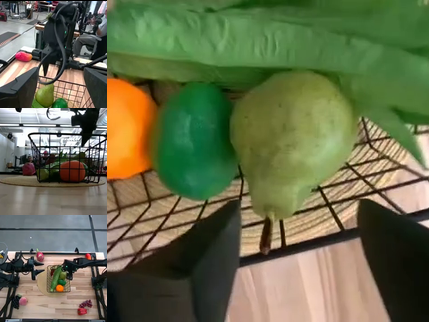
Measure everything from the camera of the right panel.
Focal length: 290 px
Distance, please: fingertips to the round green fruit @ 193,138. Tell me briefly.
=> Looks like 0.096m.
